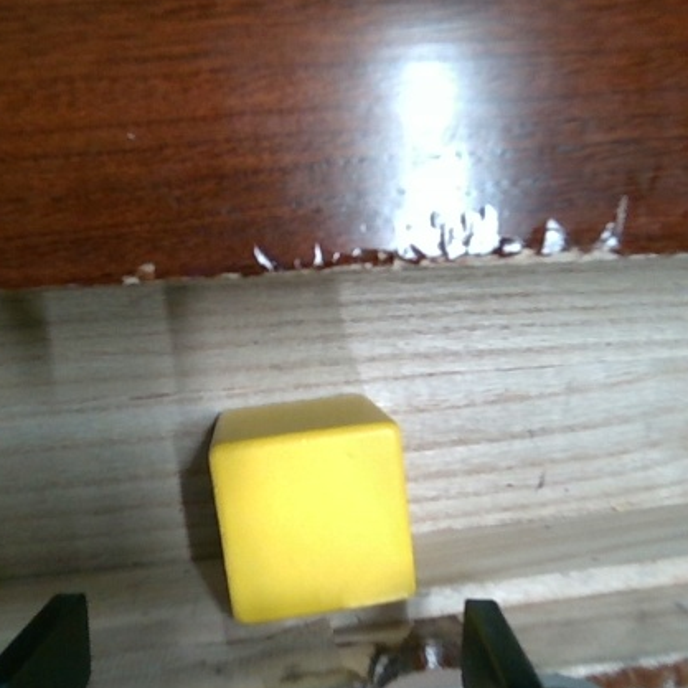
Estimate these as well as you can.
[INFO] required vertical end effector shift to the yellow block at pixel 309,507, wrist frame: 3 cm up
